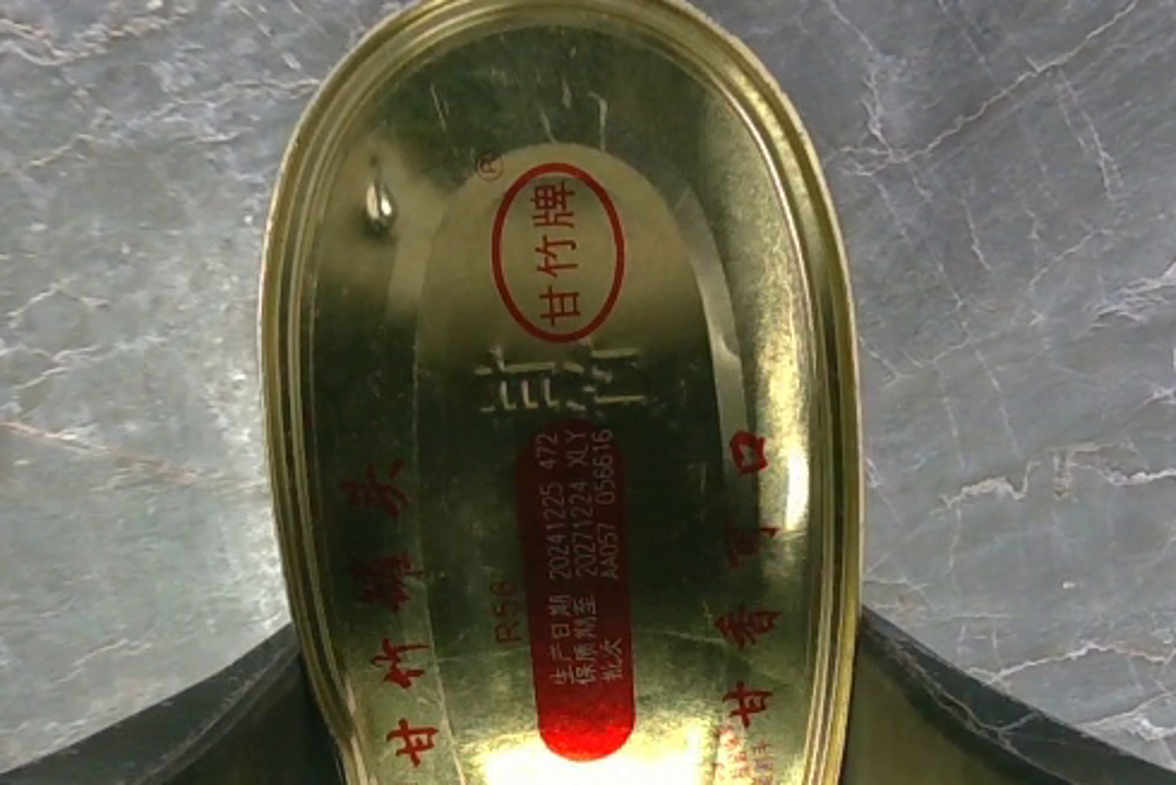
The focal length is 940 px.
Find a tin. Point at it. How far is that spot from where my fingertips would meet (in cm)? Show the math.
Where the fingertips would meet: pixel (595, 632), depth ≈ 14.9 cm
Tin: pixel (555, 313), depth ≈ 10.7 cm
Ahead = object depth - fingertip depth = 10.7 - 14.9 = -4.2 cm
Right of the fingertips ≈ -0.4 cm
Down from the fingertips ≈ -4.1 cm
Distance = √(ahead² + right² + down²) = √((-4.2)² + (-0.4)² + (-4.1)²) = 5.9 cm
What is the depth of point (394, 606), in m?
0.111
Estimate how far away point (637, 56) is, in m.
0.101
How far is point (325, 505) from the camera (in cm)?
10.8
